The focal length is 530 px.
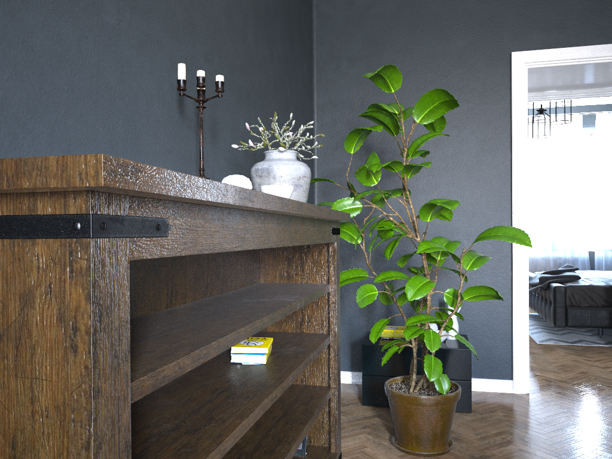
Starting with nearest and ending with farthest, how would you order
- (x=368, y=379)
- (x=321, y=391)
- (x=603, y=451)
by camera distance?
1. (x=321, y=391)
2. (x=603, y=451)
3. (x=368, y=379)

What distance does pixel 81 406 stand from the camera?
0.68 m

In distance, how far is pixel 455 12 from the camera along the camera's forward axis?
3.65 meters

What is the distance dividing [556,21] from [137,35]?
9.86 ft

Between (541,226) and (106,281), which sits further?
(541,226)

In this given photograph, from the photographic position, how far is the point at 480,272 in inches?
143

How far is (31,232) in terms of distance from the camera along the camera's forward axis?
0.69m

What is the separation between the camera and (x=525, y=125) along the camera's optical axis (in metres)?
3.53

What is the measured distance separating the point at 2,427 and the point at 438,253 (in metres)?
2.20

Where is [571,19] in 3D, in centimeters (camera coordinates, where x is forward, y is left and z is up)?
(348, -174, 143)

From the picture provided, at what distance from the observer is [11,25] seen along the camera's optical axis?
43.2 inches

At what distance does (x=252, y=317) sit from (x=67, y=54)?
804mm

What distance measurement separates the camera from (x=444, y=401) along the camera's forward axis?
2.51m

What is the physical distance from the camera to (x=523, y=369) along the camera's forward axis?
3526 mm

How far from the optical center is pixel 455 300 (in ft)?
8.86

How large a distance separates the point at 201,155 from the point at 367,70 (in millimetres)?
2432

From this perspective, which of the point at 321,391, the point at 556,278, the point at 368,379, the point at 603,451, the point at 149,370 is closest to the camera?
the point at 149,370

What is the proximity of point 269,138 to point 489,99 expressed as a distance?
1.68 metres

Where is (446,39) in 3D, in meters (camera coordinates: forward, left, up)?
(3.66, -0.97, 1.37)

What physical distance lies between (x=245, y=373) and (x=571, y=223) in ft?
23.4

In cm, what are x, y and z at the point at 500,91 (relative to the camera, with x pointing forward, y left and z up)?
(358, -131, 99)

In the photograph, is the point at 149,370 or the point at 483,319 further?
the point at 483,319
